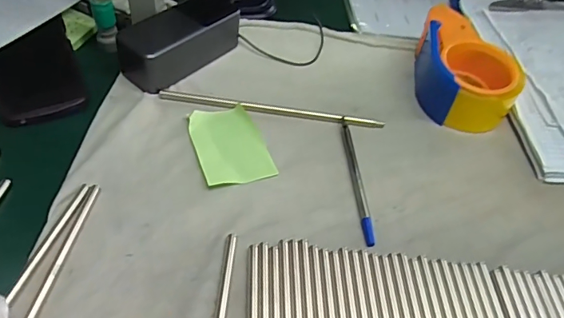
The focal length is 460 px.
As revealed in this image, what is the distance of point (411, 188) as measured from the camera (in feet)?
1.403

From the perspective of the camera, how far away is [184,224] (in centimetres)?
37.4

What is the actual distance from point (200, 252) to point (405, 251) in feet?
0.539

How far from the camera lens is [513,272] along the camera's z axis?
0.369m

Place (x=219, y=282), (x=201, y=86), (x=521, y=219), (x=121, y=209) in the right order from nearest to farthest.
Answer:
(x=219, y=282), (x=121, y=209), (x=521, y=219), (x=201, y=86)

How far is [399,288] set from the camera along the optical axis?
0.353 metres

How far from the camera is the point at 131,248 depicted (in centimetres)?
35.7

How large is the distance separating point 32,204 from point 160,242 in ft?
0.363

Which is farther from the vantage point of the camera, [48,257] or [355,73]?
[355,73]

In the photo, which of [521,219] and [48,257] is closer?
[48,257]

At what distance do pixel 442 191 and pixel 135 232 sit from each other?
0.275 meters

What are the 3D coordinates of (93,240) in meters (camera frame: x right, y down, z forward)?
(-0.146, 0.063, 0.359)

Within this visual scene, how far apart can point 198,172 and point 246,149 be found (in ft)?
0.170

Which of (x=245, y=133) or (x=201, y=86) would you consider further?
(x=201, y=86)

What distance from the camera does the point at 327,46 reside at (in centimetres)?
55.9

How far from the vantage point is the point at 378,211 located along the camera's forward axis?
0.401 m

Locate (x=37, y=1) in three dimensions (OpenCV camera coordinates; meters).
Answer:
(-0.272, -0.175, 0.516)

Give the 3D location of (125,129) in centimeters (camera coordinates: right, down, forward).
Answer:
(-14.7, -2.7, 43.4)

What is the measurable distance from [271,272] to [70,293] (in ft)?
0.470

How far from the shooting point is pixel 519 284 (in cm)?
36.3

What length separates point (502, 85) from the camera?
49.0cm

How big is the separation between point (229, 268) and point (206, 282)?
20 mm

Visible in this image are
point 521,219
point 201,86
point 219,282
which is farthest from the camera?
point 201,86
